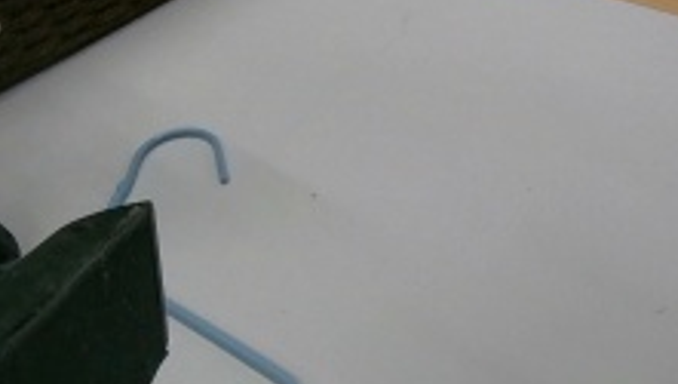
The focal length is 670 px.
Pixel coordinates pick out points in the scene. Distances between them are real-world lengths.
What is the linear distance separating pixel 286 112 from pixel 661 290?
8.82 inches

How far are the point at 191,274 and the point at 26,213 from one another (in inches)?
4.29

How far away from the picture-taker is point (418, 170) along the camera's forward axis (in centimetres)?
34.2

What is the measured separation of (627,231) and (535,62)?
0.140m

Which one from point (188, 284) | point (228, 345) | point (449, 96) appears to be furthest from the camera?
point (449, 96)

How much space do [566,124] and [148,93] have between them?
253 mm

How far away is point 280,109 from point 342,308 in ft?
0.498

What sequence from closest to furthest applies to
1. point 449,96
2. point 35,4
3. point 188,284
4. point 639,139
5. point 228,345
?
point 228,345
point 188,284
point 639,139
point 449,96
point 35,4

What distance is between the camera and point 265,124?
388 mm

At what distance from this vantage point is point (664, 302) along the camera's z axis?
26.5 cm

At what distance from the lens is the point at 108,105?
0.422 metres

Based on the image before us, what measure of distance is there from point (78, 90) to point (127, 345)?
39.0cm

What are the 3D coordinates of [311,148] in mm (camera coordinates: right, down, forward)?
(-14, -23, 367)

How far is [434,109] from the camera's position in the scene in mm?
377

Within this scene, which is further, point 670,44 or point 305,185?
point 670,44

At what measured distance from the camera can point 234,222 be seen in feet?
1.097

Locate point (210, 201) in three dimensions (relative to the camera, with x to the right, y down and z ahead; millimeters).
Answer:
(-65, 5, 348)

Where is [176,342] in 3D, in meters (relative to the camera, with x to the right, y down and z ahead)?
(-0.068, 0.063, 0.288)

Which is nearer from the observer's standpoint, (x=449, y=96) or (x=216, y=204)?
(x=216, y=204)

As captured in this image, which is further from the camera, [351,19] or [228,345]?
[351,19]

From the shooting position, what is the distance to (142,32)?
484mm

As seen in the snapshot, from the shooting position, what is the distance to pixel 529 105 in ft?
1.204

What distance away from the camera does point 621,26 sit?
41.0 centimetres
